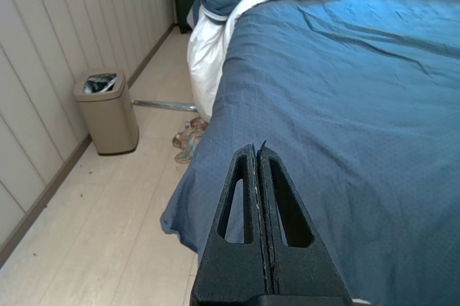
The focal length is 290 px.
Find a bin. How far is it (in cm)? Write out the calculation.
Pixel: (104, 104)
Edge pixels: (95, 69), (117, 154)
Size in the image = sqrt((117 - 95)^2 + (154 - 69)^2) = 88 px
Real size ≈ 37.5 cm
Depth = focal length * real size / size in the image = 290 * 37.5 / 88 = 123.6 cm
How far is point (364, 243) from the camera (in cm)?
42.8
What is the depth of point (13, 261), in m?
1.041
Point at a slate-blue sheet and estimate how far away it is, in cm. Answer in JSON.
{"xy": [370, 83], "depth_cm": 53.5}
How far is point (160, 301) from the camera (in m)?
0.919
